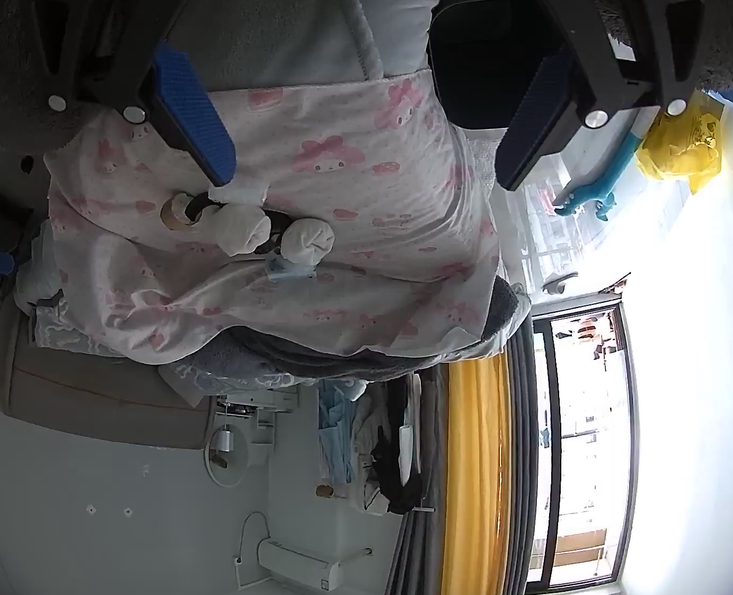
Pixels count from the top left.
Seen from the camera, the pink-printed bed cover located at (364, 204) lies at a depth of 36.2 centimetres.
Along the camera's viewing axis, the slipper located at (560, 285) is 168.1 centimetres out.
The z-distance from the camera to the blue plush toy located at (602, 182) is 83.9 centimetres.
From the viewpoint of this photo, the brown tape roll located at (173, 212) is 30.9 centimetres away.
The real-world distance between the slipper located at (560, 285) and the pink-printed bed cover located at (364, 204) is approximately 174.7 centimetres.
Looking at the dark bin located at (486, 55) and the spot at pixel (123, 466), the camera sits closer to the dark bin located at (486, 55).
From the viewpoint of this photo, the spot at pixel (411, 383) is 202.2 centimetres away.
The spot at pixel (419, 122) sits 29.7 centimetres from the camera.
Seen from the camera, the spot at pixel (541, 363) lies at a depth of 211.2 centimetres.
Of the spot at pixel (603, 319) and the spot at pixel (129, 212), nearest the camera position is the spot at pixel (129, 212).
